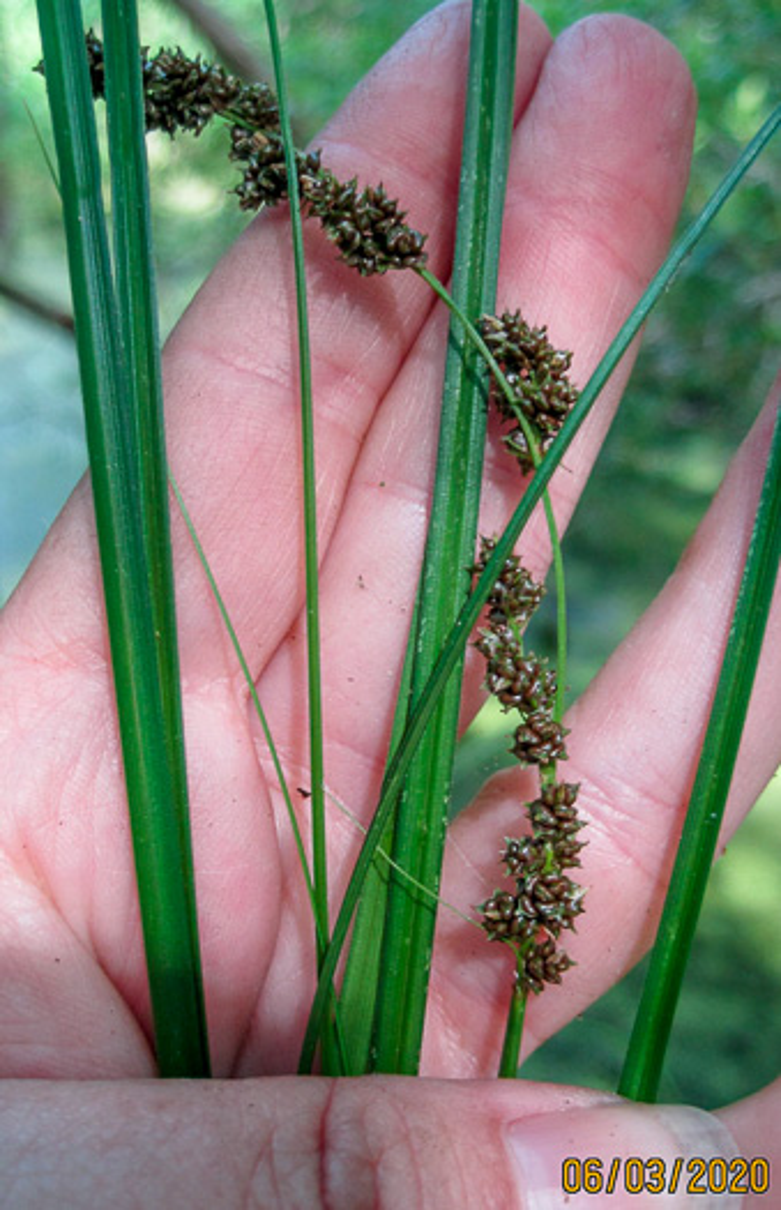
**Along its longest axis, how long is the sedge inflorescence seen at x=528, y=687?
(A) 3.3 centimetres
(B) 1.7 centimetres
(C) 6.6 centimetres
(D) 13.0 centimetres**
(C)

**Width across the dark brown spikelet seen at x=266, y=160, please.**
1.0 centimetres

**How much length does the dark brown spikelet seen at x=266, y=160 have?
(A) 4.0 centimetres
(B) 8.7 centimetres**
(A)

**Tell me the distance between the camera and the dark brown spikelet seen at x=266, y=160.
(A) 8.5 centimetres
(B) 16.3 centimetres**
(B)

